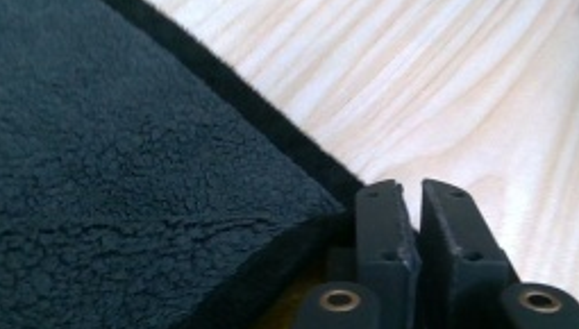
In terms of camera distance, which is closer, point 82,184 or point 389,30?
point 82,184

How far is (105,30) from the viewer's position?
129 mm

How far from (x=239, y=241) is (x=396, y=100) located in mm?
75

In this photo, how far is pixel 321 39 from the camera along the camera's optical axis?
0.15 metres

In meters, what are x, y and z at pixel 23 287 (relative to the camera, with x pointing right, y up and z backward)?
(-0.040, -0.019, -0.082)

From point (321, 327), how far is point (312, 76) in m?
0.09

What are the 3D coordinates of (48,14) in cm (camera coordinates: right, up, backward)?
(-5.6, 3.5, -12.8)

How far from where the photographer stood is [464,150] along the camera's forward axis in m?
0.14

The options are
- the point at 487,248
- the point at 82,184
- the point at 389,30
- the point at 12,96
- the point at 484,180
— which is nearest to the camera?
the point at 487,248

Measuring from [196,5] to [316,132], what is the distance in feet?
0.16

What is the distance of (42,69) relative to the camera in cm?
12.1

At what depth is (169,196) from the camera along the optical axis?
0.10 metres

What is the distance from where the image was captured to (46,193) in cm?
9.0

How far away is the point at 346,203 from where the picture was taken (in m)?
0.11

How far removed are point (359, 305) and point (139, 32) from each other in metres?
0.10

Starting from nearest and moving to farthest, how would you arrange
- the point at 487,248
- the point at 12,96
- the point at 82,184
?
1. the point at 487,248
2. the point at 82,184
3. the point at 12,96

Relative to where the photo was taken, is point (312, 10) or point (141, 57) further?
point (312, 10)

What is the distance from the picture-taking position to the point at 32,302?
81mm

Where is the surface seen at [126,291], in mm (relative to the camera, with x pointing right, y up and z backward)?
(-26, -21, -85)

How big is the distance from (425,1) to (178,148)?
0.347 ft

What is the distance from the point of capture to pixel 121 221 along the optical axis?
0.09 meters

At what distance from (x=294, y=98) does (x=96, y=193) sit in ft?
0.20
